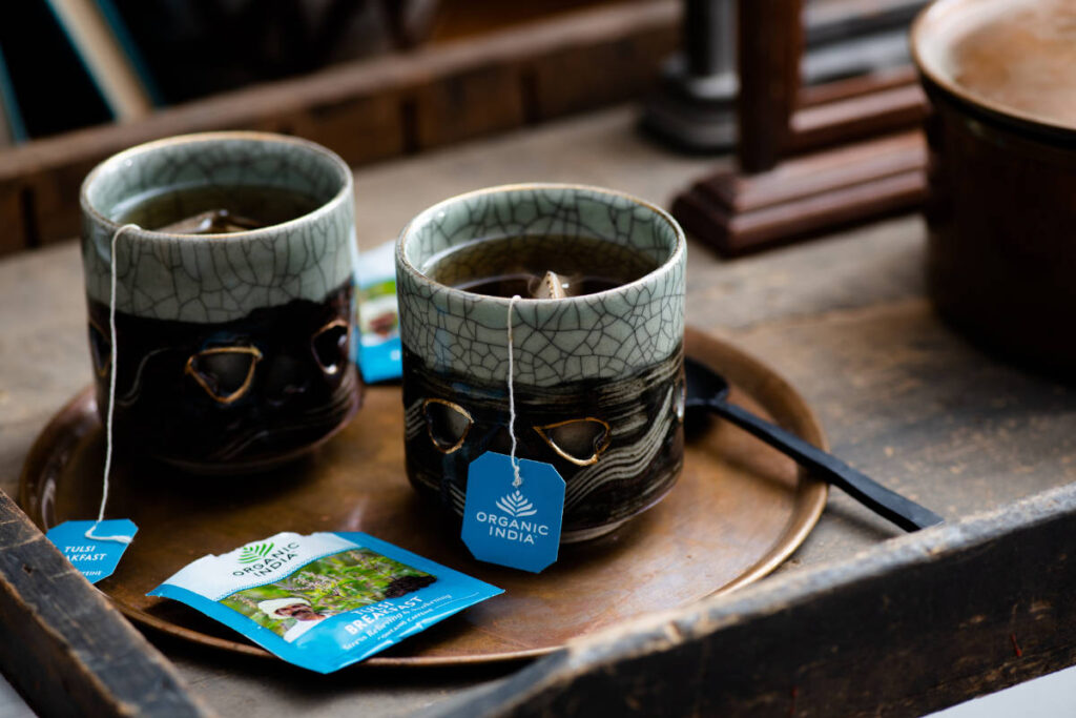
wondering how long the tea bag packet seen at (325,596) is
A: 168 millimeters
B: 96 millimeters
B
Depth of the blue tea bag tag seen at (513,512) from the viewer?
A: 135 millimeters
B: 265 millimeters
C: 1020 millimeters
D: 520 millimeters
D
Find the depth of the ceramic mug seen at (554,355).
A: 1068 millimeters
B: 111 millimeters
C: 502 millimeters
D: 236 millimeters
C
